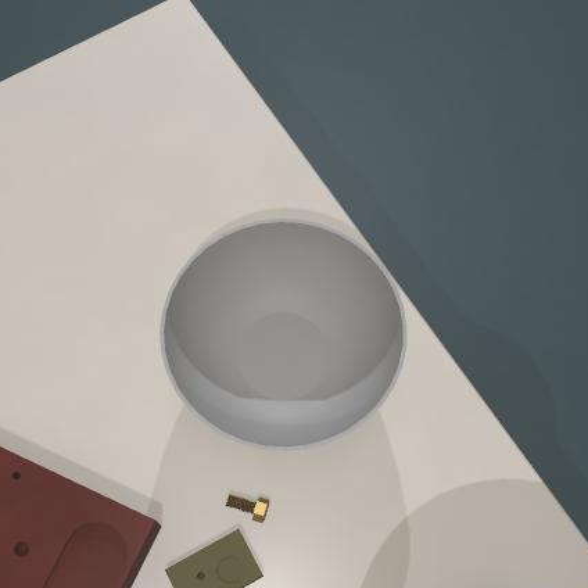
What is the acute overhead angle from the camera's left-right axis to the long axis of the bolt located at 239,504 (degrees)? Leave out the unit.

16

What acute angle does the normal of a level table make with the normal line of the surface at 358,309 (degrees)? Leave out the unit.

50

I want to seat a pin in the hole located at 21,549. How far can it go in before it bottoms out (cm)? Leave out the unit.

1.1

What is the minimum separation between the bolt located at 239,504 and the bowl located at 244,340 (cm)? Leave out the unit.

4.4

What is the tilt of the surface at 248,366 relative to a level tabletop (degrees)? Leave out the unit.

0

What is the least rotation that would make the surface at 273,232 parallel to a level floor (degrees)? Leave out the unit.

73

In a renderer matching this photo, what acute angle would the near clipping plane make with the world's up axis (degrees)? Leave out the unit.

67

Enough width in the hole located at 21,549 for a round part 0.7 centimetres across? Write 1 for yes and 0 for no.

1

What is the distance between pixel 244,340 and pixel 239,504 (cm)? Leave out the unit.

13.2

